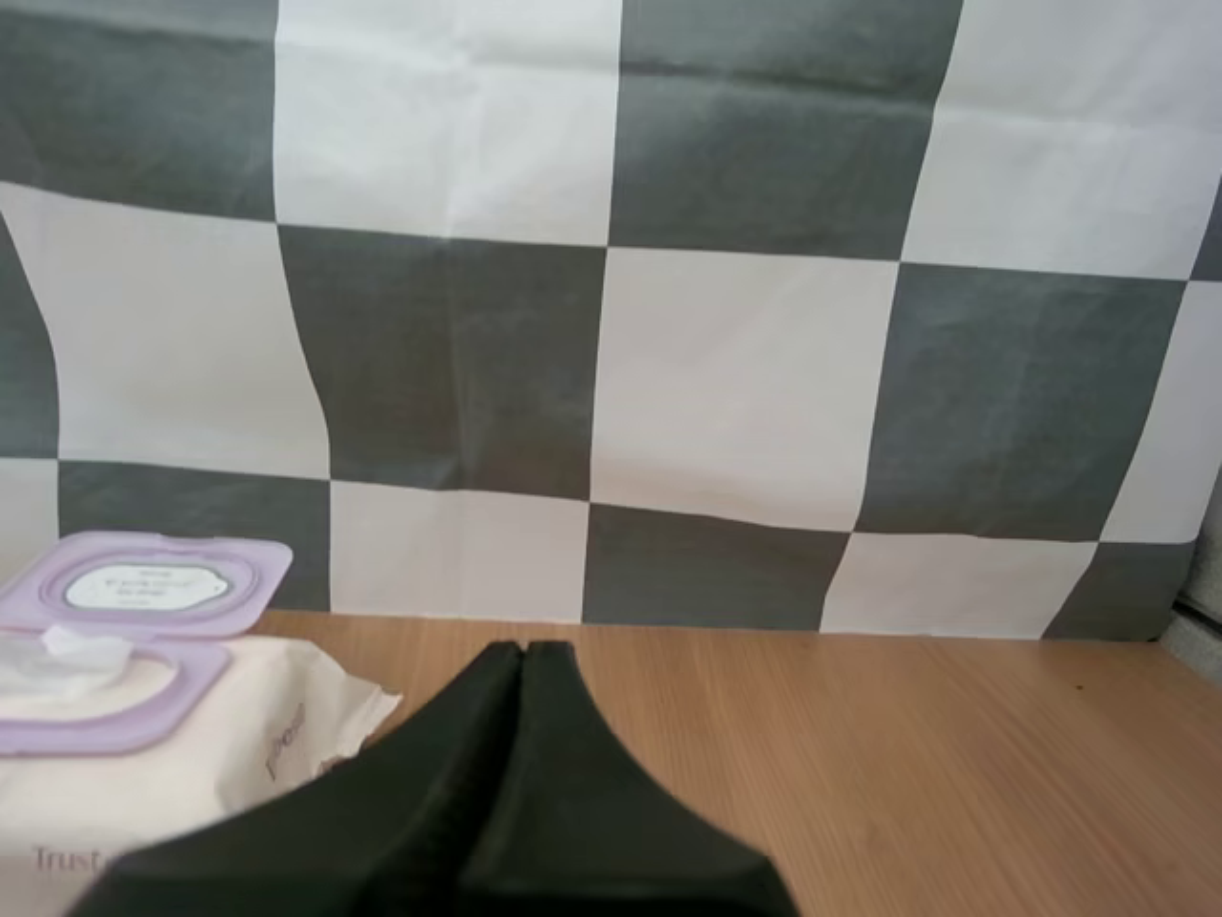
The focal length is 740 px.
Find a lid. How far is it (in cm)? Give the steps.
Location: (125, 583)
Edge pixels: (17, 579), (272, 594)
Size in pixels = sqrt((272 - 17)^2 + (594 - 579)^2) = 255 px
Physical size ≈ 10.6 cm
Distance from the camera = focal length * physical size / size in pixels = 740 * 10.6 / 255 = 30.8 cm
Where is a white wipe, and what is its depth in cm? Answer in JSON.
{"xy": [287, 711], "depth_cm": 27.3}
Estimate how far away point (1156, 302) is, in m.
0.40
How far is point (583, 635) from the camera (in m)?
0.45
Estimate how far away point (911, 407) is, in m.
0.42
